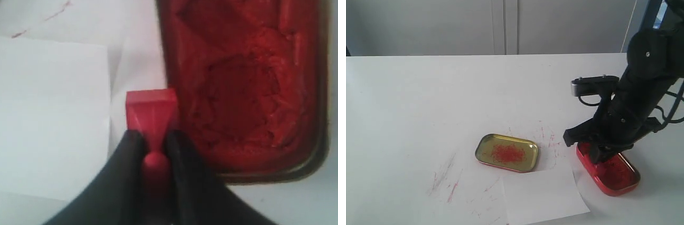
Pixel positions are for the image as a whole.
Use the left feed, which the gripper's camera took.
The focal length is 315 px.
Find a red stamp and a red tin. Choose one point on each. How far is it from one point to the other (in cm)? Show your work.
Red stamp: pixel (151, 109), depth ~ 11.3 cm
Red tin: pixel (240, 64), depth ~ 17.2 cm
Offset in the image plane ~ 5.3 cm
Depth offset = 17.2 - 11.3 = 5.9 cm
Total distance = sqrt(offset in the image plane**2 + depth offset**2) = sqrt(5.3**2 + 5.9**2) = 7.9 cm
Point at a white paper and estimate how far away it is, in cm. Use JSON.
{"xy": [23, 108], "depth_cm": 20.0}
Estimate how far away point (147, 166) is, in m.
0.099
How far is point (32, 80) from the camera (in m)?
0.196
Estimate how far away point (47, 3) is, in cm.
18.4
